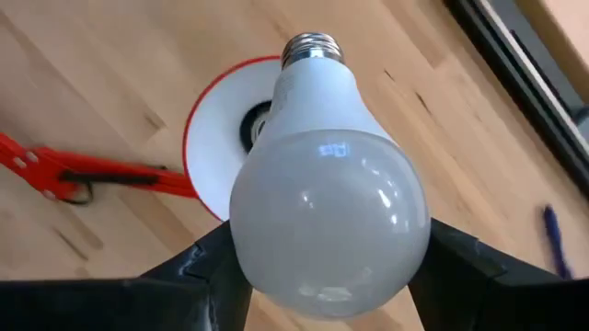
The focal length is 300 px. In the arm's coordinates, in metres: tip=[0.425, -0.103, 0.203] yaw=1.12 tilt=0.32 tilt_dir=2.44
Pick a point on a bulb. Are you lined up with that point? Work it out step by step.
Bulb: at (328, 199)
Where the gripper would land: (328, 216)
Offset right in the picture ≈ -0.007 m
Offset up in the picture ≈ 0.013 m
Picture right, in the arm's axes = (cos(yaw), sin(yaw)) = (cos(1.12), sin(1.12)) = (0.436, 0.900)
Picture up, in the arm's axes = (-sin(yaw), cos(yaw)) = (-0.900, 0.436)
Move = offset right × picture right + offset up × picture up = -0.007 × (0.436, 0.900) + 0.013 × (-0.900, 0.436) = (-0.015, -0.001) m
Goal = tip + move = (0.425, -0.103) + (-0.015, -0.001) = (0.410, -0.104) m
Length of the move = √((-0.015)² + (-0.001)²) = 0.015 m
Lined up (within 0.02 m)? 0.015 < 0.02, so yes
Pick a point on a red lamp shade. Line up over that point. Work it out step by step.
Red lamp shade: at (216, 151)
Where the gripper would land: (328, 216)
Offset right in the picture ≈ -0.057 m
Offset up in the picture ≈ 0.024 m
Picture right, in the arm's axes = (cos(yaw), sin(yaw)) = (cos(1.12), sin(1.12)) = (0.436, 0.900)
Picture up, in the arm's axes = (-sin(yaw), cos(yaw)) = (-0.900, 0.436)
Move = offset right × picture right + offset up × picture up = -0.057 × (0.436, 0.900) + 0.024 × (-0.900, 0.436) = (-0.046, -0.041) m
Goal = tip + move = (0.425, -0.103) + (-0.046, -0.041) = (0.379, -0.144) m
Length of the move = √((-0.046)² + (-0.041)²) = 0.062 m
Lined up already (within 0.02 m)? 0.062 ≥ 0.02, so no
